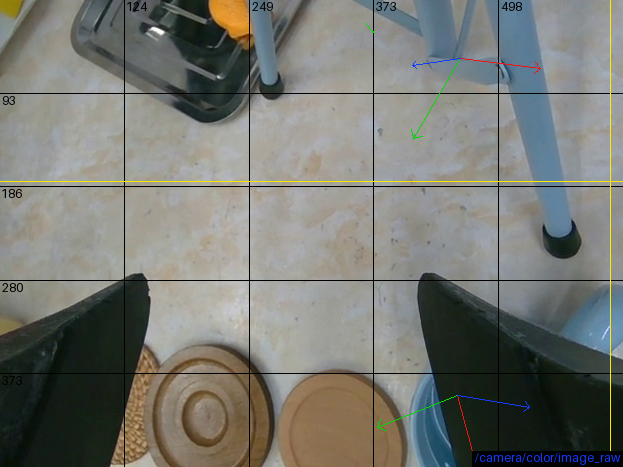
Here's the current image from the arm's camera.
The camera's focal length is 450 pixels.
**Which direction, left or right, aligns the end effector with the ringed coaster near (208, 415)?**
Left, judging by the image.

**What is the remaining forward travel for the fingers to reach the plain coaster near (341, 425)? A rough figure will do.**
1 cm in the pointing direction.

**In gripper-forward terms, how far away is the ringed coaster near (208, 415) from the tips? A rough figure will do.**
Roughly 3 cm.

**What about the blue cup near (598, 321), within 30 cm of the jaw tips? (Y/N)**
Y

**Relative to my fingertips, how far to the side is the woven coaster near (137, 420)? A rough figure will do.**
I'd say 13 cm left.

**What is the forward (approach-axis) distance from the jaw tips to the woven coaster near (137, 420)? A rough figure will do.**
Looks like 3 cm.

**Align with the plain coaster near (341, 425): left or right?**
The answer is right.

